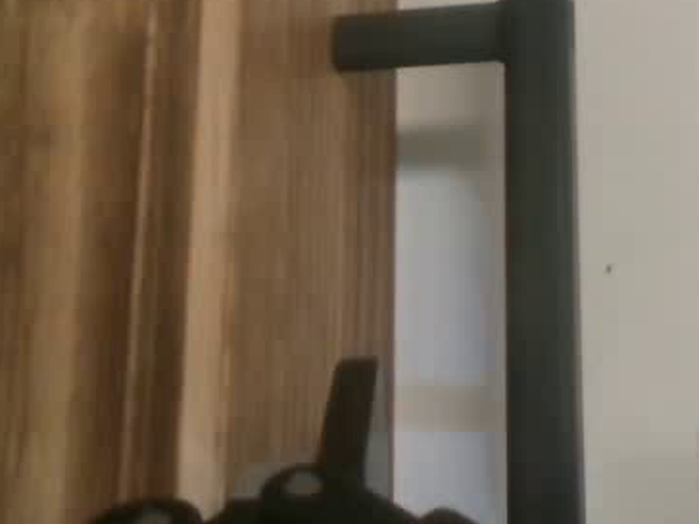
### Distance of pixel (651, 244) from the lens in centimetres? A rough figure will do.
30

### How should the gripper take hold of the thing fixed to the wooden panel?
Close around the long upright part

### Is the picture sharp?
No, the whole picture looks soft and somewhat blurry.

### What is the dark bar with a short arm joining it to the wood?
A handle

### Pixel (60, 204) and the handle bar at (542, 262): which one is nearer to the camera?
pixel (60, 204)

